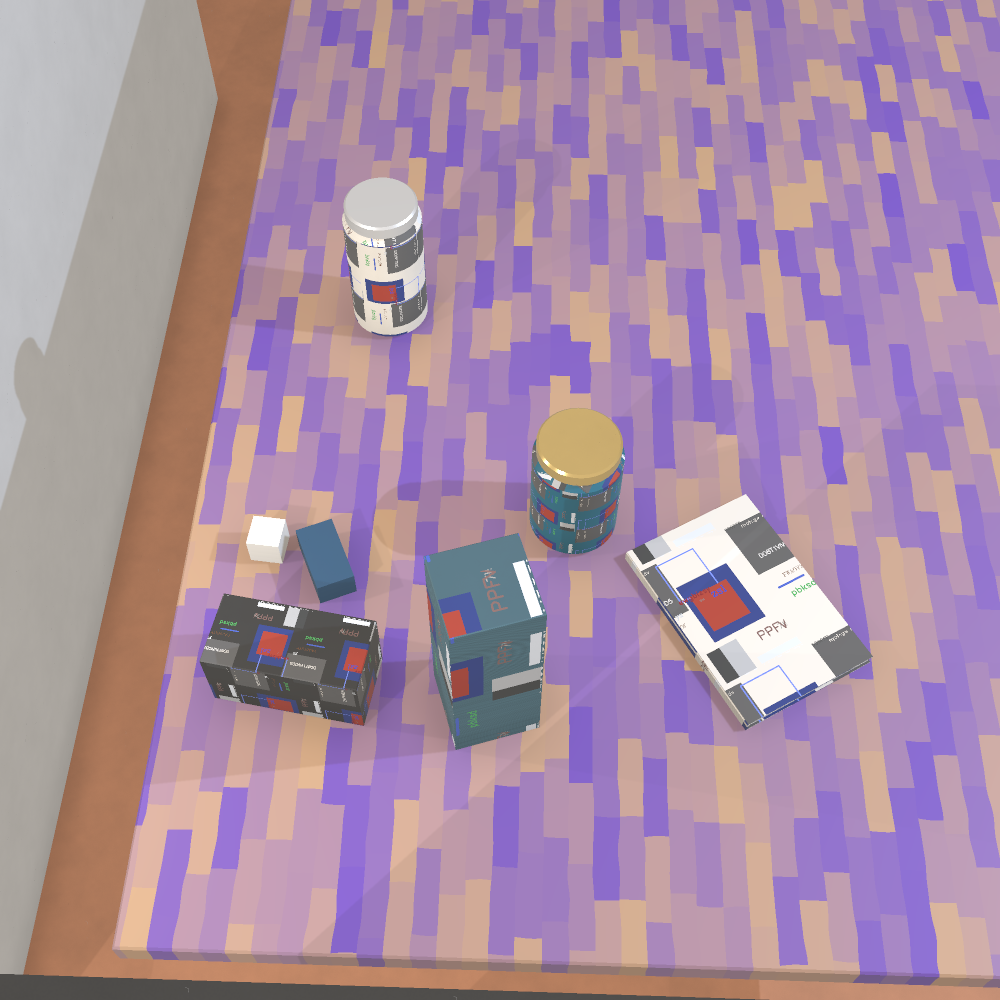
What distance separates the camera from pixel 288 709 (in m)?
1.093

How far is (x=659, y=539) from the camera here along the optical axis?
1178 millimetres

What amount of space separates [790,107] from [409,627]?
789 mm

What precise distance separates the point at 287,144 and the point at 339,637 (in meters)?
0.667

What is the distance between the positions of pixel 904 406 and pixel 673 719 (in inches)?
16.17

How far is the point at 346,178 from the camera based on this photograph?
1444mm

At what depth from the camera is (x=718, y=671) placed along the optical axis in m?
1.107

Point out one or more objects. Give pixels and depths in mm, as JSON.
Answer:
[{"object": "box", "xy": [292, 659], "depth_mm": 1047}, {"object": "book", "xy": [747, 610], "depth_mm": 1139}]

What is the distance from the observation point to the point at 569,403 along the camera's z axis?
127.6 centimetres

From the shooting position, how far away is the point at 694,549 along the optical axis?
1.173m

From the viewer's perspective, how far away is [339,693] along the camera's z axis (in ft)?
3.425

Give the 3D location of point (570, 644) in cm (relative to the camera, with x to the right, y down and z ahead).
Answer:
(6.1, 12.5, 113.3)

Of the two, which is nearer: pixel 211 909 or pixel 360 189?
pixel 211 909

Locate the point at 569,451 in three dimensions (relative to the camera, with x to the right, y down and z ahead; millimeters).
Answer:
(58, -40, 1092)

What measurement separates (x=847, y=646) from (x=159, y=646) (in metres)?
1.029

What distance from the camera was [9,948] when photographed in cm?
152.2

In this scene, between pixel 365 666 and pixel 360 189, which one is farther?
pixel 360 189

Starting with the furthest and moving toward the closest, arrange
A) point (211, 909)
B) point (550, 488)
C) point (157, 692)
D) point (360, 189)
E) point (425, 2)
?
point (157, 692) > point (425, 2) > point (360, 189) > point (550, 488) > point (211, 909)
